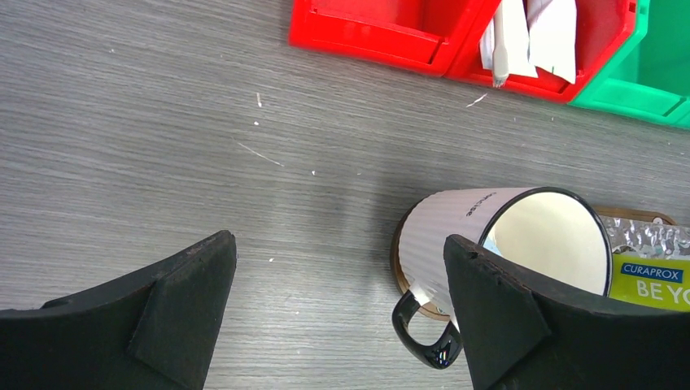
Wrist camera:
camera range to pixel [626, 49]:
26.3 cm
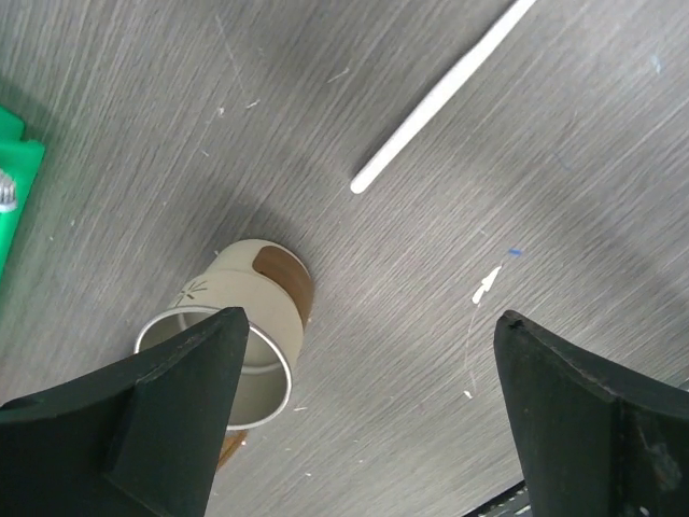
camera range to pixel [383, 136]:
24.4 cm
